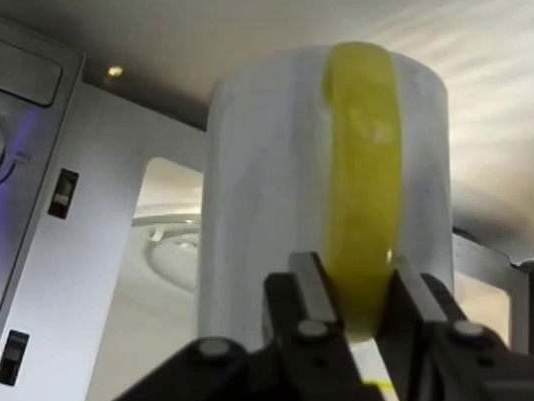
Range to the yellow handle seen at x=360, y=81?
16.2 centimeters
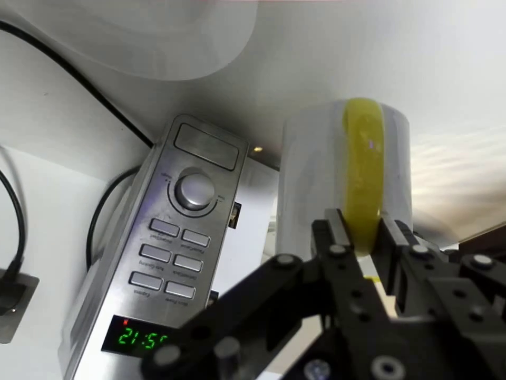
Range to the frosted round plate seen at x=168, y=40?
27.1 centimeters
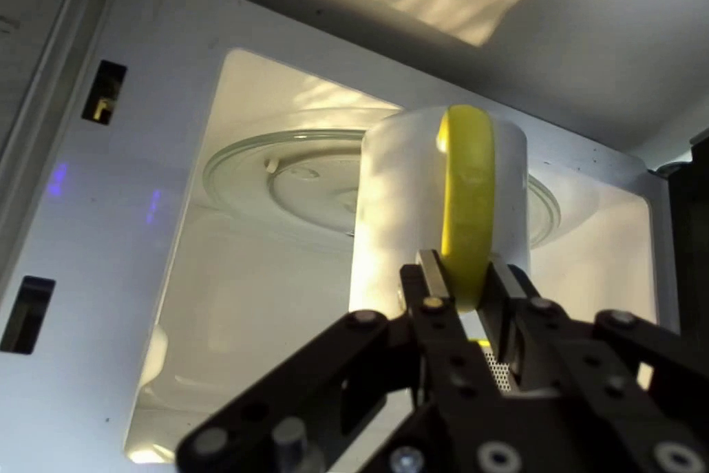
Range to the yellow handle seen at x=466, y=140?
15.9 centimeters
